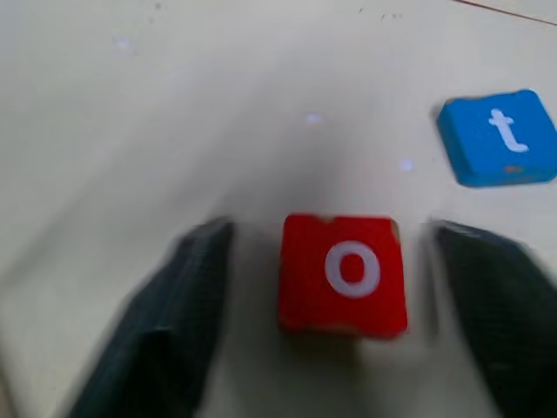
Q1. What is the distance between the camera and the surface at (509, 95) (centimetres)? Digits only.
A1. 11.7

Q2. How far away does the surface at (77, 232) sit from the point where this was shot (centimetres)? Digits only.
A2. 10.8

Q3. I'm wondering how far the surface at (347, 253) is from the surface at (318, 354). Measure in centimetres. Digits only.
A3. 2.7

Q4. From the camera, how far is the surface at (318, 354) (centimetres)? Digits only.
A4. 8.8

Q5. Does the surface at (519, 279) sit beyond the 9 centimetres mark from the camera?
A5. no

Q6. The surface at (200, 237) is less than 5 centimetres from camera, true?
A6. no

